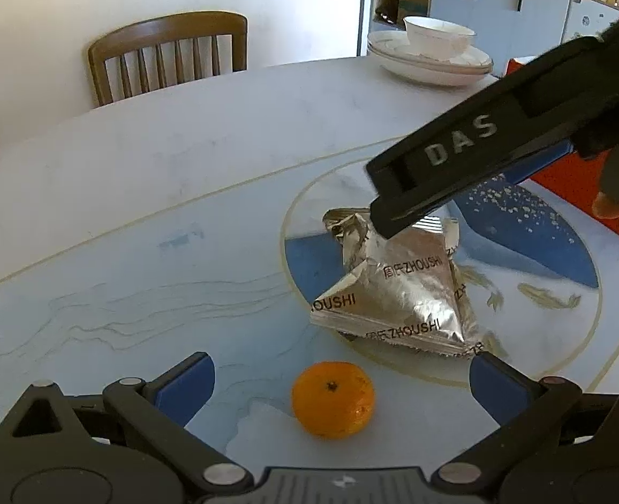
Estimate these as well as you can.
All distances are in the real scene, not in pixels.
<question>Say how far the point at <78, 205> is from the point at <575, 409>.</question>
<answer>37.3 cm</answer>
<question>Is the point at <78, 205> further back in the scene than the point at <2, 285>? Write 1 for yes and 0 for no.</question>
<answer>1</answer>
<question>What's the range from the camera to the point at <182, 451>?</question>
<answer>6.6 cm</answer>
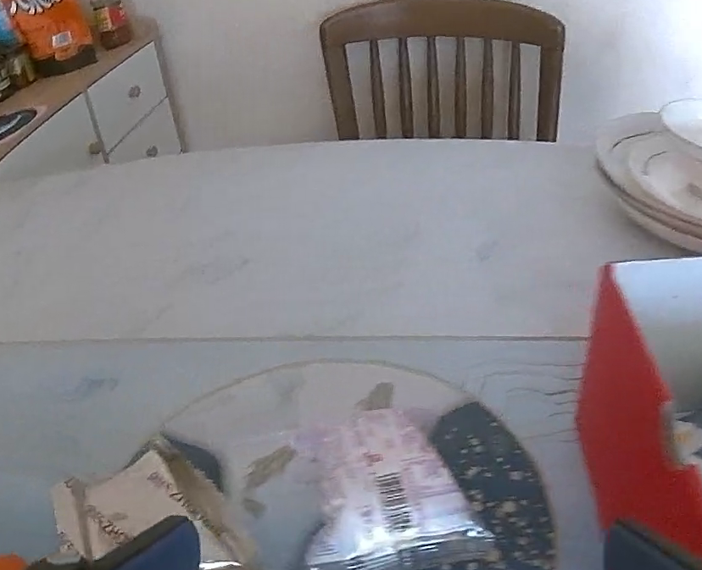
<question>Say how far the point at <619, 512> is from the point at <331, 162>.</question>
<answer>46.2 cm</answer>
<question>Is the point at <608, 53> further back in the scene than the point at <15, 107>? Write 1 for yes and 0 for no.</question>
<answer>1</answer>
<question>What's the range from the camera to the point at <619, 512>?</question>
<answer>24.9 cm</answer>
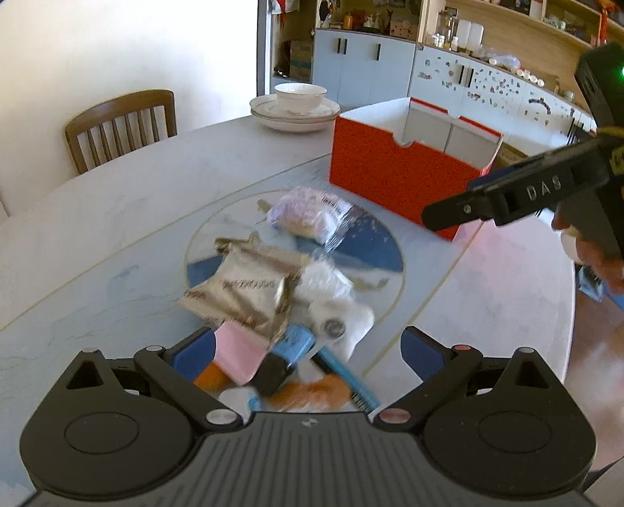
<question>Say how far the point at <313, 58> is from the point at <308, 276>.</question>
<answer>277.6 cm</answer>
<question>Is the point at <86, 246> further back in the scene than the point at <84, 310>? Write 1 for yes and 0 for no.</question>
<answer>1</answer>
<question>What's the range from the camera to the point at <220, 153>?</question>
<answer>50.7 cm</answer>
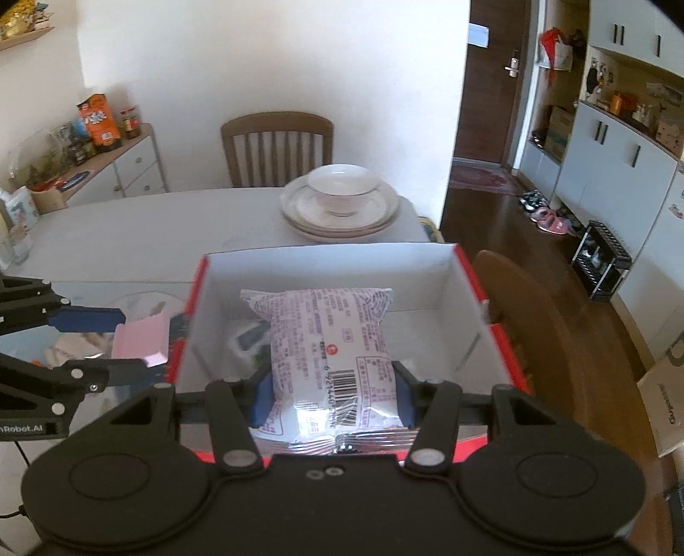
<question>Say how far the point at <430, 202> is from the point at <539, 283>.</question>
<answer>85.0 cm</answer>
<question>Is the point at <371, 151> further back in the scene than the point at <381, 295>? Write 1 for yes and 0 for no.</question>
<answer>1</answer>
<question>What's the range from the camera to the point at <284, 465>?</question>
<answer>5.4 cm</answer>
